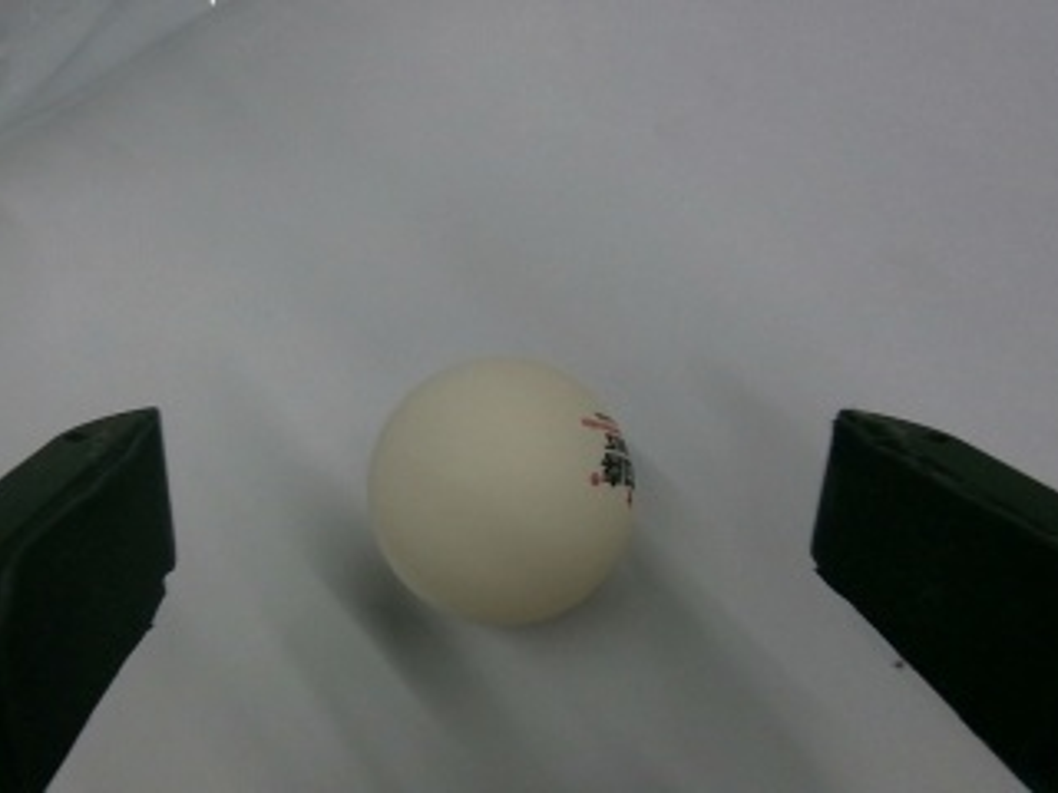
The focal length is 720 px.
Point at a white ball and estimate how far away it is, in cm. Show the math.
Location: (497, 467)
Edges: (368, 492), (629, 492)
Size in pixels = 629 − 368 = 261 px
Actual size ≈ 3.6 cm
Depth = focal length × actual size / size in pixels = 720 × 3.6 / 261 = 9.9 cm
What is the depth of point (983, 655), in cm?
6.8
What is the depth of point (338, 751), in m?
0.11
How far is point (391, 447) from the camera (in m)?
0.10
